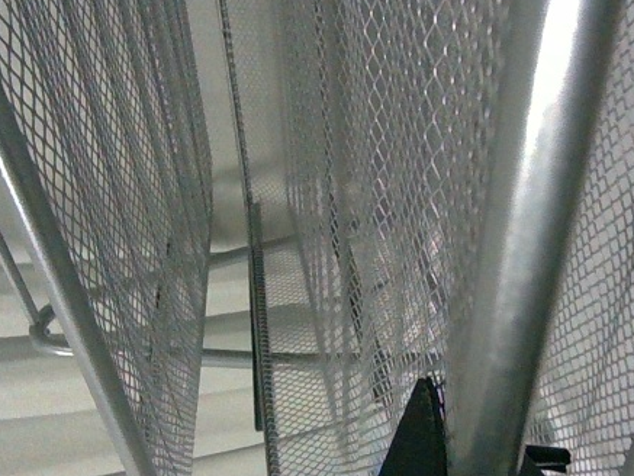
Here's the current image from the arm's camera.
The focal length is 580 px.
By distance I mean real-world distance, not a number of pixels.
Euclidean the spot at pixel (184, 466)–the spot at pixel (409, 456):
17.9 centimeters
Euclidean the spot at pixel (6, 444)–the spot at pixel (451, 379):
59.3 centimeters
Euclidean the spot at pixel (96, 328)–the spot at pixel (462, 378):
9.5 centimeters
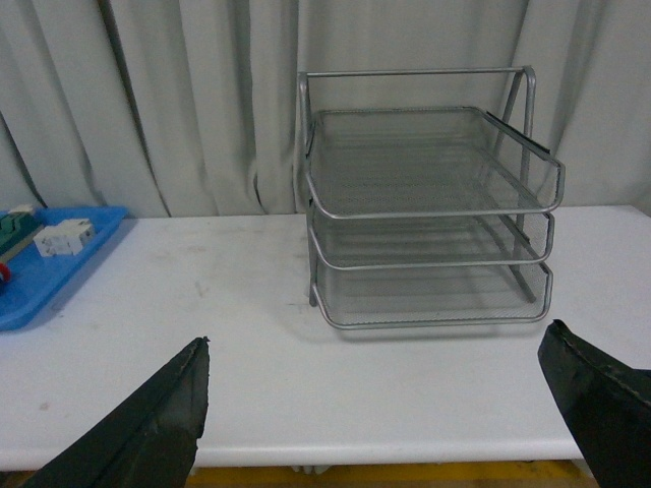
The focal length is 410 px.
Euclidean the spot at pixel (311, 47)–the spot at pixel (85, 65):
34.5 centimeters
Euclidean the spot at pixel (164, 146)–the spot at pixel (94, 266):
22.8 centimeters
Euclidean the spot at pixel (167, 339)–the spot at pixel (254, 168):
34.0 centimeters
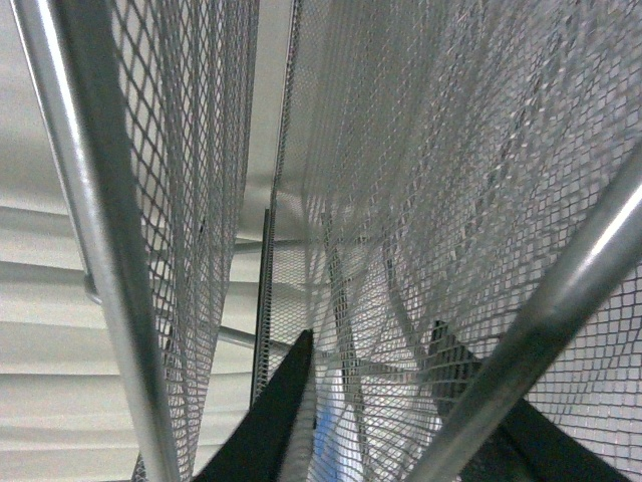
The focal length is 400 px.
Euclidean the spot at pixel (587, 268)–the spot at pixel (5, 378):
68.1 centimeters
Euclidean the spot at pixel (64, 443)–the spot at pixel (271, 113):
62.6 centimeters
Euclidean the spot at pixel (281, 128)–the spot at pixel (266, 308):
19.2 centimeters
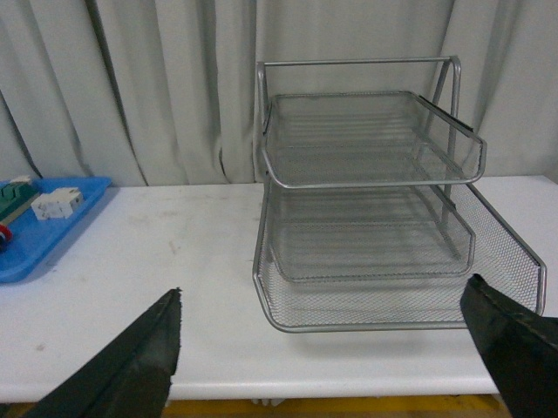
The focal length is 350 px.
Euclidean the spot at pixel (421, 226)–the spot at pixel (71, 75):
68.2 centimeters
Euclidean the spot at pixel (38, 187)–the spot at pixel (182, 60):
44.1 centimeters
Euclidean the spot at pixel (233, 258)–the spot at pixel (41, 299):
27.5 centimeters
